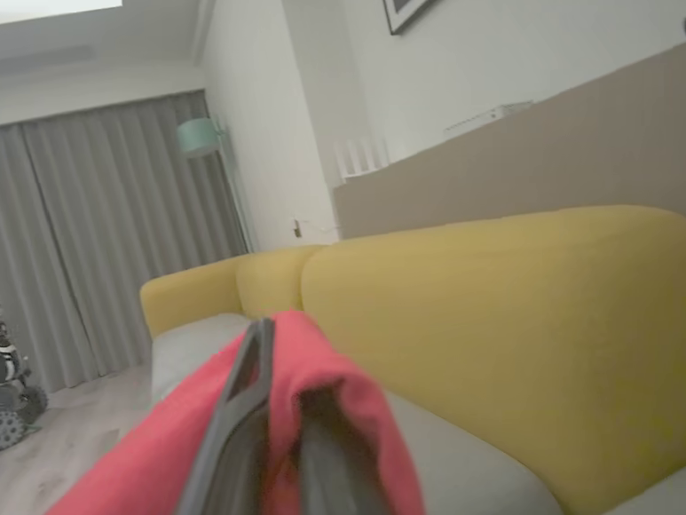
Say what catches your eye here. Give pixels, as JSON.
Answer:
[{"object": "dangling red garment", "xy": [106, 507]}]

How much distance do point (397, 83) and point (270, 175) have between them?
103.8 cm

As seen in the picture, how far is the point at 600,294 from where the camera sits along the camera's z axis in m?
0.636

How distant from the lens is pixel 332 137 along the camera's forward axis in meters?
1.956

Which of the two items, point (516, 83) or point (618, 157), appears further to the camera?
point (516, 83)

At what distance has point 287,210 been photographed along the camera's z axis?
2.494 m

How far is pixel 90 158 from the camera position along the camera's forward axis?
325.1 centimetres

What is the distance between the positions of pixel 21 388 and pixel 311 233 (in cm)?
206.2

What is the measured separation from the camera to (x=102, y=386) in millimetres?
2882

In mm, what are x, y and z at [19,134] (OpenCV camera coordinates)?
(-2469, -964, 3044)

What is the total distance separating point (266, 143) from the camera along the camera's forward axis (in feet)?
8.260

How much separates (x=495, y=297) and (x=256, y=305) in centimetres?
173.4

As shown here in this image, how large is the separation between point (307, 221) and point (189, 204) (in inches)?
67.10

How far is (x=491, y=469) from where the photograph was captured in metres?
0.681

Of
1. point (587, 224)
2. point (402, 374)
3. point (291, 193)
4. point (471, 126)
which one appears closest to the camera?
point (587, 224)

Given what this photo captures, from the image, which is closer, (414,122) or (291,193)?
(414,122)

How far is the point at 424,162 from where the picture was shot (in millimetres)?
1352

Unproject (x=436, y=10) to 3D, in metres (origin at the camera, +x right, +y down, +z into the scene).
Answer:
(0.299, -0.809, 1.539)
